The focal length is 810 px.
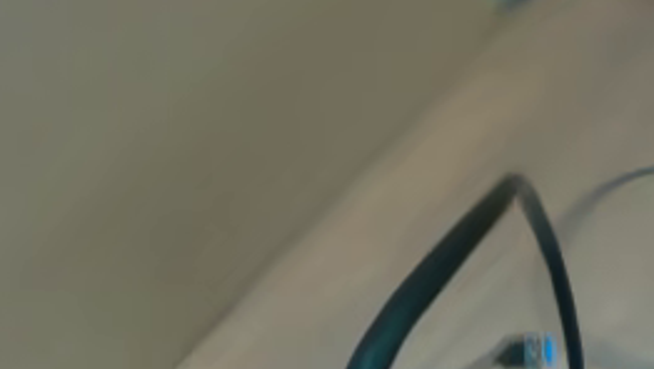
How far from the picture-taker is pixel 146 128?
56.7 cm

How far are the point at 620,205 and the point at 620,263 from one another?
0.05m

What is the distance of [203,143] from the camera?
0.61 metres

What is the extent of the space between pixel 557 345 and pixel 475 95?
0.818 ft

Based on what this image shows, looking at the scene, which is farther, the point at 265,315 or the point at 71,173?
the point at 265,315

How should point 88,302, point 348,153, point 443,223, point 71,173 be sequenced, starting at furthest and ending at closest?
point 348,153
point 443,223
point 88,302
point 71,173

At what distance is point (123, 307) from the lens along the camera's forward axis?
24.51 inches

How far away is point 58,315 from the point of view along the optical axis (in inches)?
23.04

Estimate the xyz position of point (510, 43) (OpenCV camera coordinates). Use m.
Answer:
(0.167, -0.127, 0.746)

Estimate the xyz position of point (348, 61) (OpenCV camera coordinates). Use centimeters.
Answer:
(1.8, -9.9, 66.9)

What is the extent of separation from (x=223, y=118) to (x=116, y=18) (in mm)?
120

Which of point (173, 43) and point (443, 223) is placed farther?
point (443, 223)

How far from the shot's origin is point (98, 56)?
0.52 m

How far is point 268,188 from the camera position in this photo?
0.67m

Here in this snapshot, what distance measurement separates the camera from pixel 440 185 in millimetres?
687

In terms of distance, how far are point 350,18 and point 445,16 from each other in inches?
4.49

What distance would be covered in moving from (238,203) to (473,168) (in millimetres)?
199

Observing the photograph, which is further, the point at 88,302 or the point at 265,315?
the point at 265,315

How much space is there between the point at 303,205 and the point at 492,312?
194 millimetres

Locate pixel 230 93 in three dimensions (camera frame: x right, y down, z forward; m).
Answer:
(-0.070, -0.066, 0.602)

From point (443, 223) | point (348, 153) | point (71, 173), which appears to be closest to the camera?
point (71, 173)

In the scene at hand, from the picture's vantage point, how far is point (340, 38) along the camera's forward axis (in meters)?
0.65

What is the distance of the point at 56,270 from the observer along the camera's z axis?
56.8 cm
